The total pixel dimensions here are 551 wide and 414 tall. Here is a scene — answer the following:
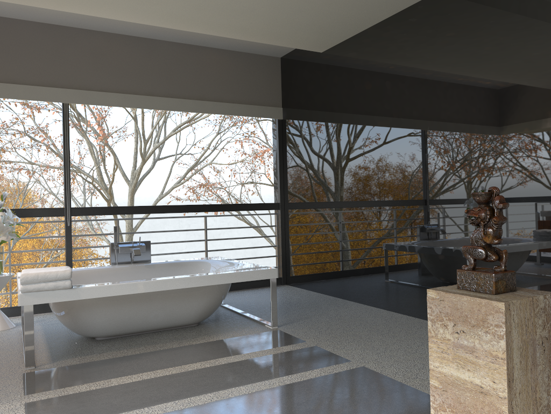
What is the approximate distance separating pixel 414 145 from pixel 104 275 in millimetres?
3086

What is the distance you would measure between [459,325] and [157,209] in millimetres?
4338

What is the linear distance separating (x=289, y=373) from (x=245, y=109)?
12.6ft

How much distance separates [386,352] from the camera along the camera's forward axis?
3302 millimetres

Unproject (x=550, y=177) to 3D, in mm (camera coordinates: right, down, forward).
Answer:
(1833, -164, 3184)

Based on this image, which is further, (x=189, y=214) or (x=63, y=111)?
(x=189, y=214)

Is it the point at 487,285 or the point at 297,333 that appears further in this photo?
the point at 297,333

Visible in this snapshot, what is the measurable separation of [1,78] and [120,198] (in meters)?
2.47

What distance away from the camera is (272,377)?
2879 mm

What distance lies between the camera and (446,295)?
172 cm

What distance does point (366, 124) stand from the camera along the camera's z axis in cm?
482

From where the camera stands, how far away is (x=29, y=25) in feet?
16.0

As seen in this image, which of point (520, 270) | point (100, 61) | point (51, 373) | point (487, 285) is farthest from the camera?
point (100, 61)

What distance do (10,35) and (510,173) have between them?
15.7ft

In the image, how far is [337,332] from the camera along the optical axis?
386cm

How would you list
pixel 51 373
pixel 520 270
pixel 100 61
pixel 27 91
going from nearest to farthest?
pixel 51 373 → pixel 520 270 → pixel 27 91 → pixel 100 61

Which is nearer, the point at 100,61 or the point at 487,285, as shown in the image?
the point at 487,285

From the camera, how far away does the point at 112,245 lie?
4737 mm

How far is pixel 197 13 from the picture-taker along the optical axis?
4288 millimetres

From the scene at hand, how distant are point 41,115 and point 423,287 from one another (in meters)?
5.61

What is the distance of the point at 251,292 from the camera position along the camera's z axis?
5.76 metres

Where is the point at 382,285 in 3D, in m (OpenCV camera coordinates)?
(1.05, 0.81, 4.65)

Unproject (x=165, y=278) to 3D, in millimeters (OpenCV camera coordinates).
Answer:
(-840, 581, 3643)
